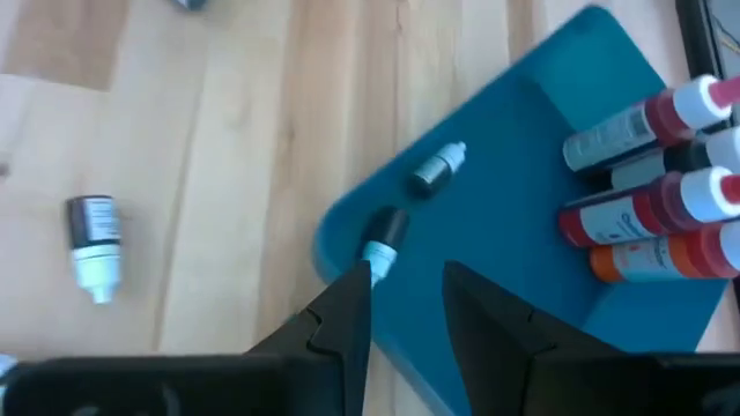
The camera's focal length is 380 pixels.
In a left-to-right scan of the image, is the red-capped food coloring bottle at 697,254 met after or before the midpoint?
after
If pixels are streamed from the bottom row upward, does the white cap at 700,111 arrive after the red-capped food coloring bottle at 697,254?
yes
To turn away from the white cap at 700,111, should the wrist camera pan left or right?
left
